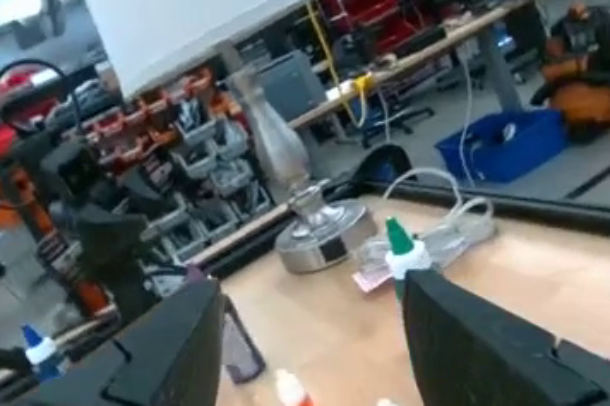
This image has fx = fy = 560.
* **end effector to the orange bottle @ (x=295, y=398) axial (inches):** 9
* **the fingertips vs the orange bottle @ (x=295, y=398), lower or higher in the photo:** higher
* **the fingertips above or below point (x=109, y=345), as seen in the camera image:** above
